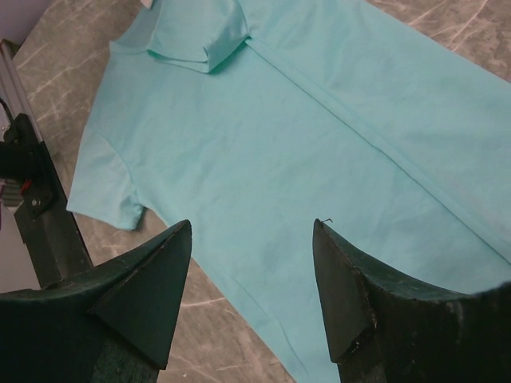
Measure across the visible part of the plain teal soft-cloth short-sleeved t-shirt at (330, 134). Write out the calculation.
Physical size ≈ 34.2 cm
Edge pixels: (216, 286), (410, 29)
Apparent size = √((410 − 216)² + (286 − 29)²) = 322 px
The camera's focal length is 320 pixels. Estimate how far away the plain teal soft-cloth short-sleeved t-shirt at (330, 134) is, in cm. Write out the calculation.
Distance from the camera = focal length × physical size / apparent size = 320 × 34.2 / 322 = 34.0 cm
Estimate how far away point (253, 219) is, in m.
0.357
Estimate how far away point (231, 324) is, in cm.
35.9
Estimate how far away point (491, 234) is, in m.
0.261
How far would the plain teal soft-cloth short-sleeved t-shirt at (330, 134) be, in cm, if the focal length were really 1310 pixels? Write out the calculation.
Distance from the camera = focal length × physical size / apparent size = 1310 × 34.2 / 322 = 139.1 cm
